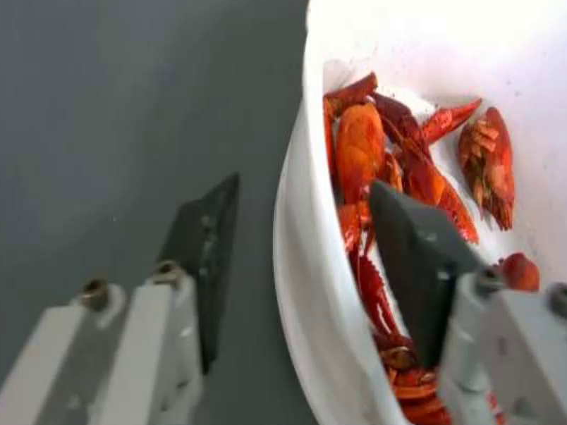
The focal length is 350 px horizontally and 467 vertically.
From the camera, how far is the spot at pixel (544, 230) (cm)?
Answer:
~21.4 cm
What's the distance from my viewpoint to the spot at pixel (46, 331) (cm)?
Answer:
~6.8 cm
What's the z-distance of the spot at pixel (511, 232) from the camera (cm)?
Answer:
~22.2 cm
At what distance from the camera does the spot at pixel (484, 317) appear (cm)?
Answer:
~7.8 cm
Quick one: depth of the spot at pixel (165, 17) (cm)?
Answer:
~20.0 cm
